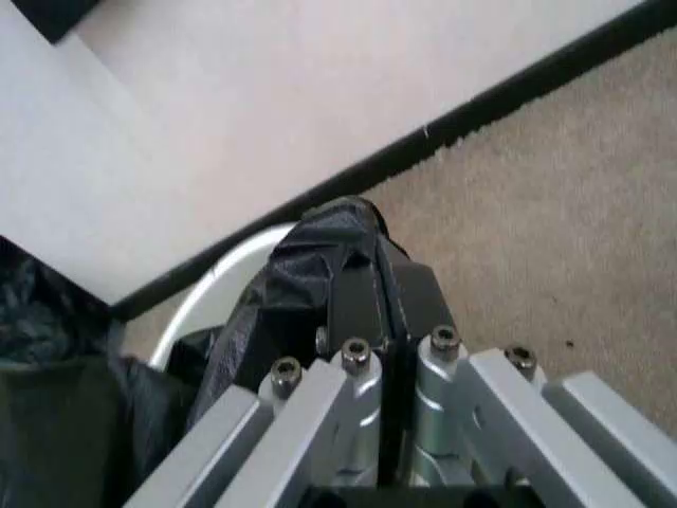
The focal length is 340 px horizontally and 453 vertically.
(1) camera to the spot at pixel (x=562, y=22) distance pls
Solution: 502 millimetres.
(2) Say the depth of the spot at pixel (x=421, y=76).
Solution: 534 millimetres.
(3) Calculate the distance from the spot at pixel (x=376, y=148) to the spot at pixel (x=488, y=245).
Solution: 228 millimetres.
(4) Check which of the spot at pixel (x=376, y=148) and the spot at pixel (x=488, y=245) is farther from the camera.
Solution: The spot at pixel (x=376, y=148).
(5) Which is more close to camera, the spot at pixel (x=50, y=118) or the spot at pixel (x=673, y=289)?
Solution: The spot at pixel (x=673, y=289).
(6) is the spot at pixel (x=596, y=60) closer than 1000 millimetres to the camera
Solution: Yep.
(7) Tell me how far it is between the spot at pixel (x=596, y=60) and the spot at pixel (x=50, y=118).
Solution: 849 millimetres.
